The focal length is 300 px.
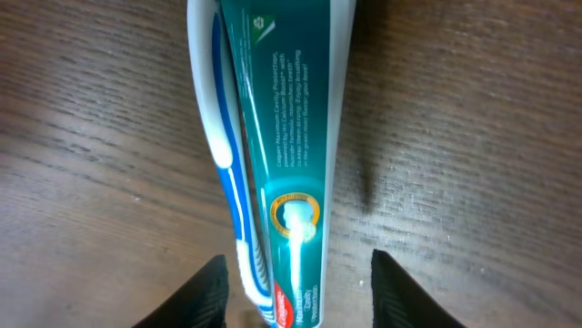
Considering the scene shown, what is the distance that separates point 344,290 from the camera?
129mm

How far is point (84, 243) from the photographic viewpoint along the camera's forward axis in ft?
0.463

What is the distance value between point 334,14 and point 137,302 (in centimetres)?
17.2

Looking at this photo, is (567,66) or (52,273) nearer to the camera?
(567,66)

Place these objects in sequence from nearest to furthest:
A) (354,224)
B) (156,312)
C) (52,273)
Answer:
1. (156,312)
2. (354,224)
3. (52,273)

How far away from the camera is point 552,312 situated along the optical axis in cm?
11.7

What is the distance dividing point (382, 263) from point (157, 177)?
0.279 feet

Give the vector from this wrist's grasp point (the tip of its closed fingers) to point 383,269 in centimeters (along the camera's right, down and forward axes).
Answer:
(2.6, -0.6, -1.4)

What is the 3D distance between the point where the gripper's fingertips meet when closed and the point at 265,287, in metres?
0.031

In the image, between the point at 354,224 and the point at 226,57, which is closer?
the point at 226,57

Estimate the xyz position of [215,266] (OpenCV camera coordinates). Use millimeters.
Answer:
(-21, 29, 83)

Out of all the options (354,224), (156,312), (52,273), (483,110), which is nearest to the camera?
(156,312)

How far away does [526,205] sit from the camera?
95 mm

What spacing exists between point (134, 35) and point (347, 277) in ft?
0.385

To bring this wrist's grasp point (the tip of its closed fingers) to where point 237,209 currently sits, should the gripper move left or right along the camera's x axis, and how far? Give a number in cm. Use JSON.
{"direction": "left", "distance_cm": 1.7}

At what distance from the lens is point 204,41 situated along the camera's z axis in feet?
0.244

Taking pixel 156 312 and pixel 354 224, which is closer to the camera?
pixel 156 312

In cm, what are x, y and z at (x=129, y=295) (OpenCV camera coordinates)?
(-8.6, 7.2, 15.8)

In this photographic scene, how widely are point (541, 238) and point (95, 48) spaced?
0.520 ft

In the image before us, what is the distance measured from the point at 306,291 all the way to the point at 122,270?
10.2cm

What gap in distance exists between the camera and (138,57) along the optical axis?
8.9 centimetres

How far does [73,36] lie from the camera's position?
0.089 metres

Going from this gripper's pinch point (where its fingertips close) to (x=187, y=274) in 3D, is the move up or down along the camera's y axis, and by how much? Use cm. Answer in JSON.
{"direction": "down", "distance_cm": 1.9}

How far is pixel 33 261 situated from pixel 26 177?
0.062 metres

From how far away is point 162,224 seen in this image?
12.5cm

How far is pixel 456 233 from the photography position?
105mm

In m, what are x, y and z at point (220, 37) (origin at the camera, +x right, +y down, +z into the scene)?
(-0.017, -0.032, 0.076)
